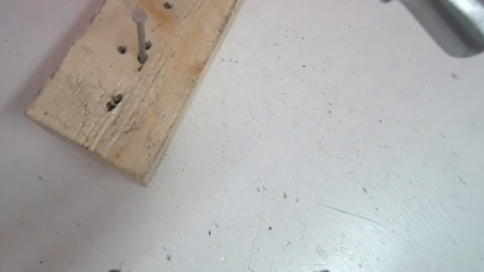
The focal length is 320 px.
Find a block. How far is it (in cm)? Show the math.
Position in the image: (148, 86)
Endpoints: (103, 2), (211, 62)
Size in pixels = √((211 − 103)² + (62 − 2)²) = 124 px
Real size ≈ 8.1 cm
Distance from the camera = focal length × real size ÷ size in pixels = 320 × 8.1 ÷ 124 = 20.9 cm
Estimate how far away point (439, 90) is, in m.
0.281
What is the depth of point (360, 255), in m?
0.228
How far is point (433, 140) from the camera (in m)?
0.264
